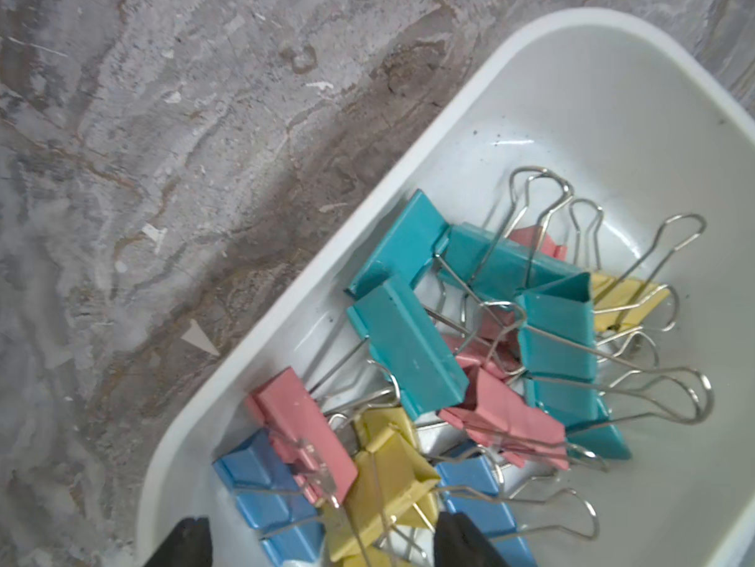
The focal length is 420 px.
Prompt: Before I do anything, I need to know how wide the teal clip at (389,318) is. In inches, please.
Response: 1 in

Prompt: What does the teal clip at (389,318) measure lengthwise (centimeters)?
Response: 5 cm

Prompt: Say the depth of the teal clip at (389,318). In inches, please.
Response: 6 in

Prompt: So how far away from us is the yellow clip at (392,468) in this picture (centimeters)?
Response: 17 cm

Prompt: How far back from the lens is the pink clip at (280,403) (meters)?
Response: 0.17 m

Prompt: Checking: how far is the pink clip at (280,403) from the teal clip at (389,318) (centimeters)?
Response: 5 cm

